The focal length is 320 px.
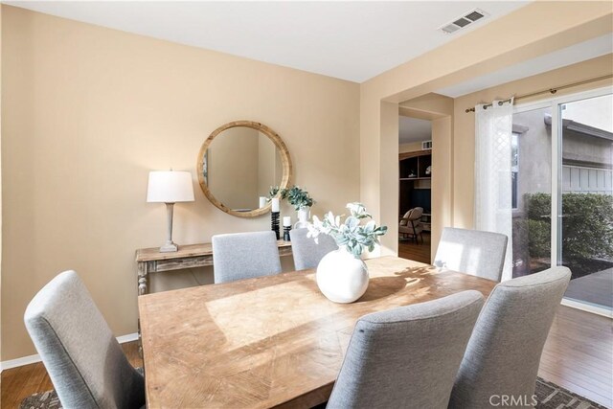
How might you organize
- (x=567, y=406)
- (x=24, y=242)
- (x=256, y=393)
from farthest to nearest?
1. (x=24, y=242)
2. (x=567, y=406)
3. (x=256, y=393)

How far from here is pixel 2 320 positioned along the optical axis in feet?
7.22

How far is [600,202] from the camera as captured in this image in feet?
10.4

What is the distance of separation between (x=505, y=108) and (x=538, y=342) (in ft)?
10.7

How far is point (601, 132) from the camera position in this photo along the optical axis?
3.12m

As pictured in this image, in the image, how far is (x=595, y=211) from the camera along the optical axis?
10.5ft

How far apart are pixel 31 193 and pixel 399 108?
12.1 ft

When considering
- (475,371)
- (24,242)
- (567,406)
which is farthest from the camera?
(24,242)

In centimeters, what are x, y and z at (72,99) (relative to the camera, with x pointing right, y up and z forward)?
(-175, 79, 238)

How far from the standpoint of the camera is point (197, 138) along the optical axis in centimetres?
285

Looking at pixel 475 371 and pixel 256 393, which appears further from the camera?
pixel 475 371

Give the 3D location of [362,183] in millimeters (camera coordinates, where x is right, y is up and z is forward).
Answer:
(671, 252, 3799)

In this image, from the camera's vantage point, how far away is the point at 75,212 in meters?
2.39

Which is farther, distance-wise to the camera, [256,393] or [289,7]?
[289,7]

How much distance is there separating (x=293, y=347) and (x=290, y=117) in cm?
267

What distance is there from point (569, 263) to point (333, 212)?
256cm

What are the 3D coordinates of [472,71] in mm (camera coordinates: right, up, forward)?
(1408, 1128, 2688)

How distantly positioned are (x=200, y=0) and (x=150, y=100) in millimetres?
920

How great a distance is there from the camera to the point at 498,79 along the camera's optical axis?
11.8ft

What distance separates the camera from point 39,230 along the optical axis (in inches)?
90.0

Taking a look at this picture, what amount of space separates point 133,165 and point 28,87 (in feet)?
2.72

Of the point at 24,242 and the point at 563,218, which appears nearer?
the point at 24,242

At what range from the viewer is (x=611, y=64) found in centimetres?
292
